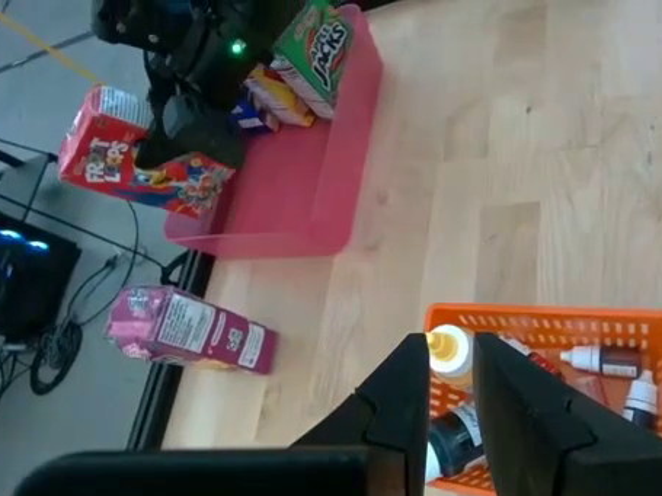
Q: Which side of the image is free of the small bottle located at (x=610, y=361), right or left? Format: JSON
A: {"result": "left"}
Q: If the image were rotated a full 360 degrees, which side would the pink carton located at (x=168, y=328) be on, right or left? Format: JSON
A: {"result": "left"}
